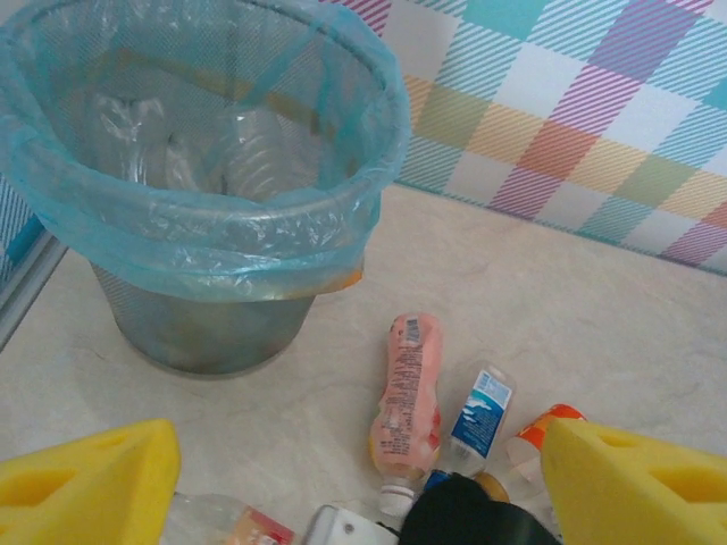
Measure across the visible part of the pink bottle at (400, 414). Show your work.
Actual span ≈ 6.1 cm
Endpoints: (378, 414), (439, 415)
Apparent span = sqrt((439 - 378)^2 + (415 - 414)^2) = 61 px
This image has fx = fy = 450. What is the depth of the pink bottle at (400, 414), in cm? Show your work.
Depth = focal length * actual span / apparent span = 450 * 6.1 / 61 = 45.0 cm
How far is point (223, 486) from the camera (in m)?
0.411
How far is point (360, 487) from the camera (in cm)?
44.2
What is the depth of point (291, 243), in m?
0.258
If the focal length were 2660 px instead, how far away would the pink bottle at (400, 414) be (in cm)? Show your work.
Depth = focal length * actual span / apparent span = 2660 * 6.1 / 61 = 266.0 cm
